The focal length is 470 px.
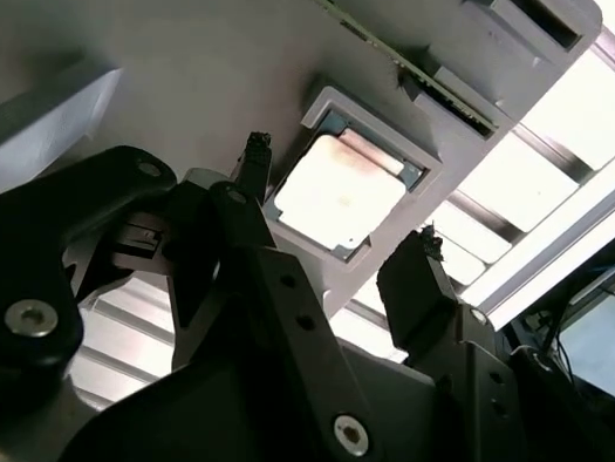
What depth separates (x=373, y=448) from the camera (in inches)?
2.46

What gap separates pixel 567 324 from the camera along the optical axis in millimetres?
1205

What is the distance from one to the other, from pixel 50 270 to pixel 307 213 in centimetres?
13.1

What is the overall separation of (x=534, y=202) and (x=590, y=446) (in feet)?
0.486

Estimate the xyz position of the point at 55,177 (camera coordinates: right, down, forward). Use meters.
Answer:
(-0.049, -0.010, 0.090)

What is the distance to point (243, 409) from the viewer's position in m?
0.068

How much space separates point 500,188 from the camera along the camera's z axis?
0.211m

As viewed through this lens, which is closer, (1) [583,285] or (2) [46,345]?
(2) [46,345]

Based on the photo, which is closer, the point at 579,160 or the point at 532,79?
the point at 532,79

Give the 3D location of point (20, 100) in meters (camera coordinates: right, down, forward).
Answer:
(-0.083, -0.038, 0.133)

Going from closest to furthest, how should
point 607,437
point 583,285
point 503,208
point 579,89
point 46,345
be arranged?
point 46,345, point 607,437, point 579,89, point 503,208, point 583,285

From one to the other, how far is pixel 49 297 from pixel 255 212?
0.169ft

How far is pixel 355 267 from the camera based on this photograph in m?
0.227

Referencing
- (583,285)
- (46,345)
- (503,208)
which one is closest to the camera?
(46,345)

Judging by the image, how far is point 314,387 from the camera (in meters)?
0.067

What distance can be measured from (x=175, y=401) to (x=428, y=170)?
0.487 feet

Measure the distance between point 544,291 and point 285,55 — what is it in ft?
0.582

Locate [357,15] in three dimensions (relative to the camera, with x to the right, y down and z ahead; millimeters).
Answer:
(18, -77, 167)

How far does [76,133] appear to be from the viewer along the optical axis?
173 millimetres

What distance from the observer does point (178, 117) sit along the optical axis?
18.8 centimetres

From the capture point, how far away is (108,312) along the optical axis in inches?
10.11

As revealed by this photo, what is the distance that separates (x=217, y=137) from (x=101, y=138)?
49 millimetres

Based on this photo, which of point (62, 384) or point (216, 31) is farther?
point (216, 31)
